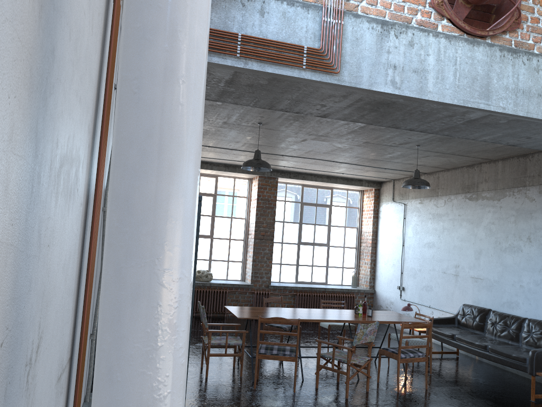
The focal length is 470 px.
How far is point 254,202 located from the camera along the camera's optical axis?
1266 cm

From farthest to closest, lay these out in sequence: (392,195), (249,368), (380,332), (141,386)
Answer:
(392,195) → (380,332) → (249,368) → (141,386)

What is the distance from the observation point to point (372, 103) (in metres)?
4.59

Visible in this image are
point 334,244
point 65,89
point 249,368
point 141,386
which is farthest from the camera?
point 334,244

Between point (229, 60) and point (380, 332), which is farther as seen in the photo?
point (380, 332)

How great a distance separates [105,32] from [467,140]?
7.11m

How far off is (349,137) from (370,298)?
652 cm

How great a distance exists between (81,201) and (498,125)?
4.69 meters

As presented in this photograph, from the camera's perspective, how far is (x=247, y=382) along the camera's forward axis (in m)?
6.62

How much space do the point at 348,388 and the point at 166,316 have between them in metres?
6.09

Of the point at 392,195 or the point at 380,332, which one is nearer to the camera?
the point at 380,332

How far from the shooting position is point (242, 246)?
1375 cm

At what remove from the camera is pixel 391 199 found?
1281 centimetres

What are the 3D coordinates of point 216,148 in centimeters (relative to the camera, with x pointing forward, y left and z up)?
(1011, 118, 118)

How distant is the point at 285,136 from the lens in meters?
8.45

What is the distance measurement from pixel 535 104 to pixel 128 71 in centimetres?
493

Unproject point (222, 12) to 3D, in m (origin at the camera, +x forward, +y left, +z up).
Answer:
(3.84, 0.40, 1.56)

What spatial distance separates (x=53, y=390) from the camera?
1356 mm

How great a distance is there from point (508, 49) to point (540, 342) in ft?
16.1

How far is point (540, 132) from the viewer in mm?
5212

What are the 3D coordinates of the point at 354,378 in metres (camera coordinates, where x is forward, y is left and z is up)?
(7.21, -1.29, -2.69)

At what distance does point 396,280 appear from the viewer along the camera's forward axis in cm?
1222

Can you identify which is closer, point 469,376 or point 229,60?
point 229,60
